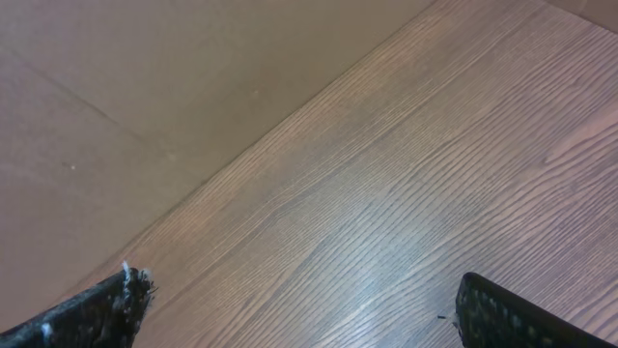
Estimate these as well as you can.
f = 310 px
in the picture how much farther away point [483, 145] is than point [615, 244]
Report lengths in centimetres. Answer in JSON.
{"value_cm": 10.1}
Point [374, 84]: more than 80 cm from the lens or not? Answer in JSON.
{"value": false}
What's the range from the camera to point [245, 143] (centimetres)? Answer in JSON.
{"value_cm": 64.9}
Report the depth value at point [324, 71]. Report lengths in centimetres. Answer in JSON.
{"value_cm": 62.8}
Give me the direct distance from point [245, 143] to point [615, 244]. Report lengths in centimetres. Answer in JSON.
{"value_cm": 60.8}
